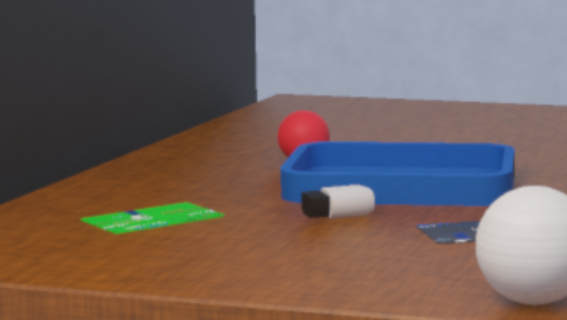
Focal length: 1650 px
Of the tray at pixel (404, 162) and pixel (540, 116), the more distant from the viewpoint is pixel (540, 116).
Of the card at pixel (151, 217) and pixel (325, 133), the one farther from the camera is pixel (325, 133).
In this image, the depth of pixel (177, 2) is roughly 1.55 m.
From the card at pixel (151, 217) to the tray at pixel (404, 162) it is 0.24 m.
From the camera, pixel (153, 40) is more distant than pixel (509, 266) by 0.61 m.
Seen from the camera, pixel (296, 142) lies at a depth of 1.33 m.
